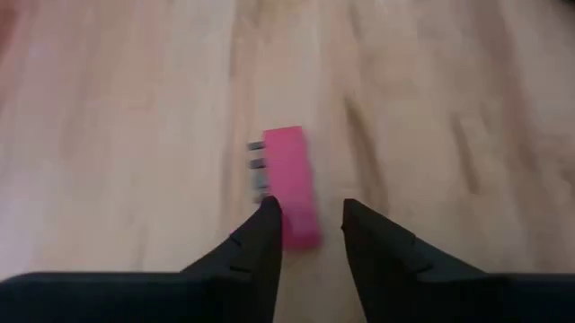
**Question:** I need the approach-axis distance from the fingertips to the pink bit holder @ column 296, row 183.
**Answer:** Around 15 millimetres forward.

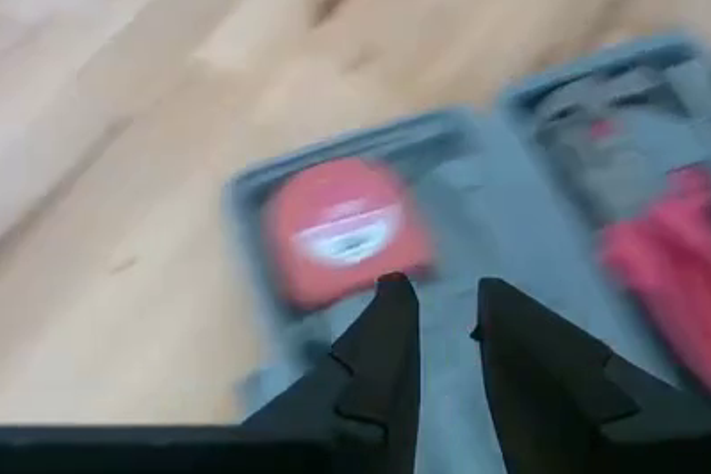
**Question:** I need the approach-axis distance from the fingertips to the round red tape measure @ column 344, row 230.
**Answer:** Around 131 millimetres forward.

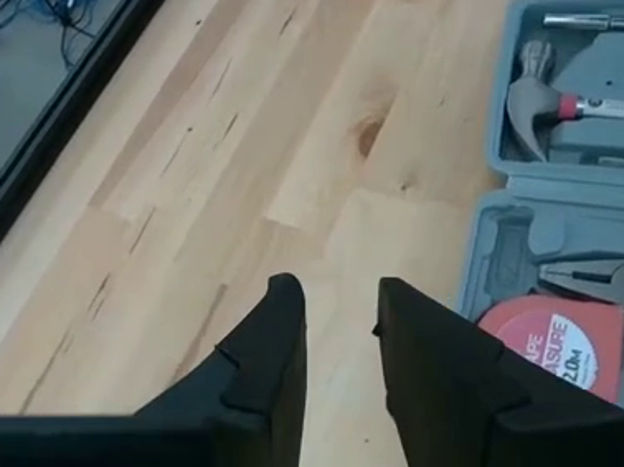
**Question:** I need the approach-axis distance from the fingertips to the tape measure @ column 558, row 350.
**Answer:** Around 86 millimetres forward.

